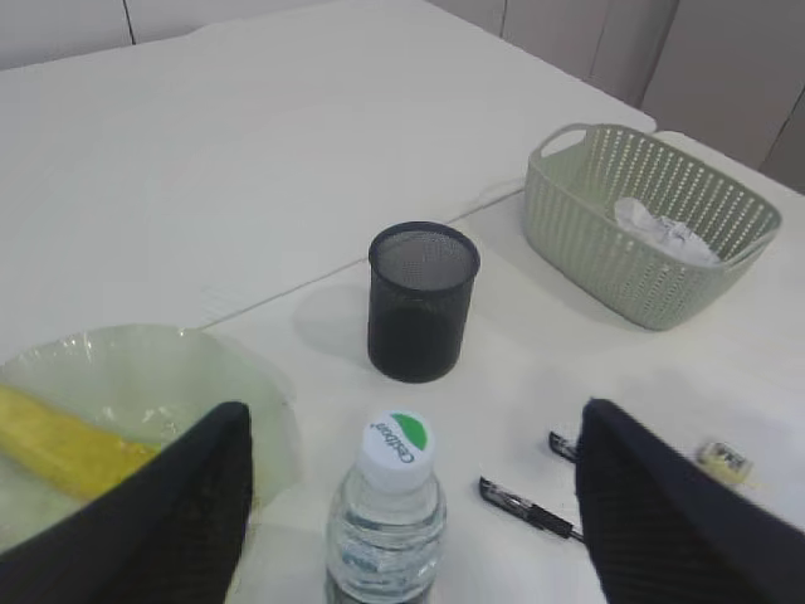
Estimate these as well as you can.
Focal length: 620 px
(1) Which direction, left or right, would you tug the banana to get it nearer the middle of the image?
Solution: right
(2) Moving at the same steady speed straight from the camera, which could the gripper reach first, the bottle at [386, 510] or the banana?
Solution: the bottle
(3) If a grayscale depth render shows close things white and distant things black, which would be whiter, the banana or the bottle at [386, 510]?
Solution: the bottle
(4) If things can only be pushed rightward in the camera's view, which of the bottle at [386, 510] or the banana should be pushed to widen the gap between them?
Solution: the bottle
